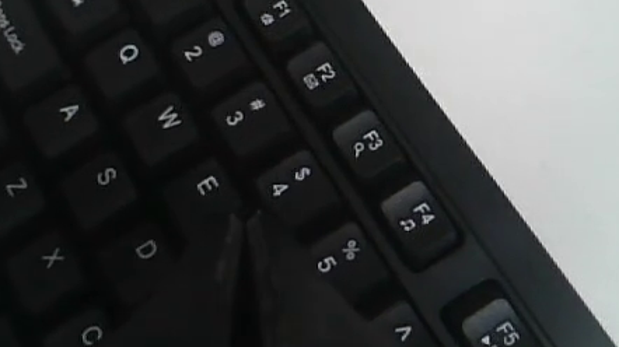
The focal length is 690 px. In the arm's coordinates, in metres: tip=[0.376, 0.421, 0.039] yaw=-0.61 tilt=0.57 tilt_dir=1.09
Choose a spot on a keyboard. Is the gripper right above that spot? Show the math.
Keyboard: at (16, 158)
Going straight down, the gripper lands at: (249, 291)
Error right in the picture ≈ -0.054 m
Error up in the picture ≈ 0.029 m
Picture right, in the arm's axes = (cos(yaw), sin(yaw)) = (cos(-0.61), sin(-0.61)) = (0.820, -0.573)
Picture up, in the arm's axes = (-sin(yaw), cos(yaw)) = (0.573, 0.820)
Move = error right × picture right + error up × picture up = -0.054 × (0.820, -0.573) + 0.029 × (0.573, 0.820) = (-0.028, 0.055) m
Goal = tip + move = (0.376, 0.421) + (-0.028, 0.055) = (0.348, 0.476) m
Distance to move = √((-0.028)² + 0.055²) = 0.062 m
Lined up (within 0.02 m)? 0.062 ≥ 0.02, so no
